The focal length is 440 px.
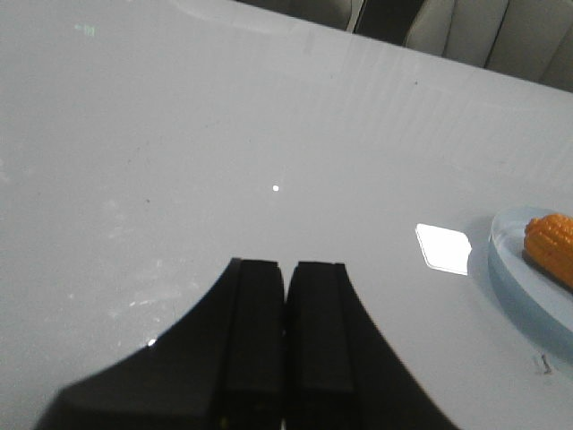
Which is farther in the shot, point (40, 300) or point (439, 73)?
point (439, 73)

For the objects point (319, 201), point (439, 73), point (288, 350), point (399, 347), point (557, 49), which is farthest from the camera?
point (557, 49)

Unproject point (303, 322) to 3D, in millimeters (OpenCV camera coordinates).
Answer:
(3, 26, 88)

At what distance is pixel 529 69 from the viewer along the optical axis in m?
1.208

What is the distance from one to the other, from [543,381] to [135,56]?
53.6 cm

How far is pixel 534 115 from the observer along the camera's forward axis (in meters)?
0.766

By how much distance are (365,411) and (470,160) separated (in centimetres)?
54.4

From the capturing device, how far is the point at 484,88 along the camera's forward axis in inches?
32.08

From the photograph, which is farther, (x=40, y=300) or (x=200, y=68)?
(x=200, y=68)

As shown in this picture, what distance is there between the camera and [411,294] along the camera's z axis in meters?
0.352

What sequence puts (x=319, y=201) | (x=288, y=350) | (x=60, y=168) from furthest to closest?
(x=319, y=201), (x=60, y=168), (x=288, y=350)

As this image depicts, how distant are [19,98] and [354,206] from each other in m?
0.336

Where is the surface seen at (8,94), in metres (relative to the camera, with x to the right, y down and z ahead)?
(-0.267, -0.096, 0.424)

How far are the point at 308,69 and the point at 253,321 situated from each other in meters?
0.616

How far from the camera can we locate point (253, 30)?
0.743 meters

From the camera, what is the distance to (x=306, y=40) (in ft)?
2.555

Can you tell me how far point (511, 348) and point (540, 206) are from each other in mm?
238

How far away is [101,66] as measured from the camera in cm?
51.0

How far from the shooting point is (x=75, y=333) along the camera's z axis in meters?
0.259

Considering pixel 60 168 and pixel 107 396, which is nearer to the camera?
pixel 107 396

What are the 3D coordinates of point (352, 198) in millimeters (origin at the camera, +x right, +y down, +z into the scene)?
(64, 3, 430)

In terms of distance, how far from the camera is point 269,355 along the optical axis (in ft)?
0.263

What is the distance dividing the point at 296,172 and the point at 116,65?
0.850 feet
